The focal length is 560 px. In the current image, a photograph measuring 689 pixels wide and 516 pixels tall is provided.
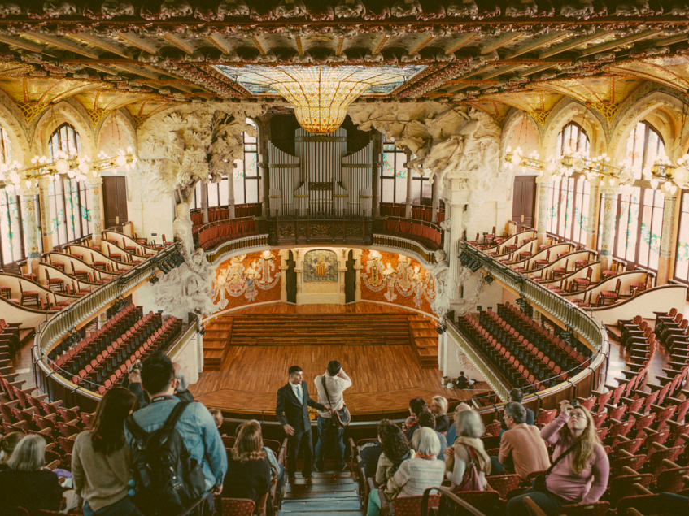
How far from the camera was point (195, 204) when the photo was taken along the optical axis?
23.5 m

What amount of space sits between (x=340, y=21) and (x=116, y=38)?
3.91m

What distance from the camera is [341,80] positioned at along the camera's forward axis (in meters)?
8.84

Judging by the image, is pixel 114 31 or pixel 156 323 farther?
pixel 156 323

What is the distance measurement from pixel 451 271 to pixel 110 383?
12358 mm

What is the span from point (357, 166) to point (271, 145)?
12.0 feet

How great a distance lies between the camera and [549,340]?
14.1 metres

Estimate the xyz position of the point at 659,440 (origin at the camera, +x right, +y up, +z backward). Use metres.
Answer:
(3.85, -2.23, -6.89)

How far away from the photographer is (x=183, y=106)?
1937 cm

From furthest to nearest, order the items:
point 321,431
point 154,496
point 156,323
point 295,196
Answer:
point 295,196, point 156,323, point 321,431, point 154,496

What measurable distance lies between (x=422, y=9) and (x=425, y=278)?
19.8 m

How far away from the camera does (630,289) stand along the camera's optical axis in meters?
15.0

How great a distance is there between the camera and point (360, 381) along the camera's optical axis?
62.3 feet

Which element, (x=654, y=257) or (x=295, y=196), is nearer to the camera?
(x=654, y=257)

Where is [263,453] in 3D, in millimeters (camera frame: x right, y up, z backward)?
(-647, -1557, -4419)

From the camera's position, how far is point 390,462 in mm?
4488

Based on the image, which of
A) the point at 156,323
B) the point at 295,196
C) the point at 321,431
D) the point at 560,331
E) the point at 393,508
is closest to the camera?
the point at 393,508

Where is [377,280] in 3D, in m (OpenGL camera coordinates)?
(1.51, -1.03, -25.30)

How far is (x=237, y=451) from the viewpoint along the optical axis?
441 centimetres

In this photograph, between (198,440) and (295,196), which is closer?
(198,440)

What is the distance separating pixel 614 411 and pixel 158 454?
23.9 feet

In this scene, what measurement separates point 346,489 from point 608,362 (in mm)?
5878

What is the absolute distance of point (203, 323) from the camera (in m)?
21.6
